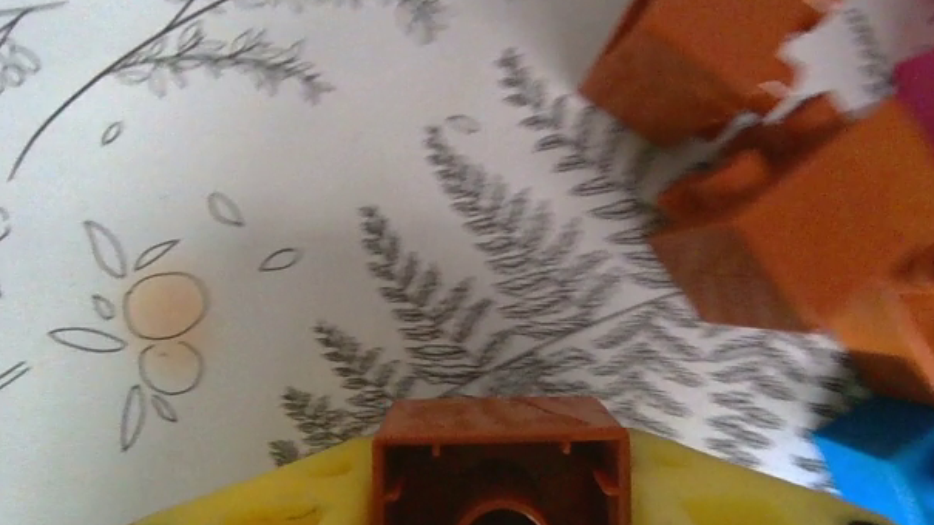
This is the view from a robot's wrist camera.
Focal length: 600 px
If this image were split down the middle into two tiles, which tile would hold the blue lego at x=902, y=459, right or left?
right
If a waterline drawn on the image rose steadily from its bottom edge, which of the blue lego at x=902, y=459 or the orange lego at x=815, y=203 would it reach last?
the orange lego
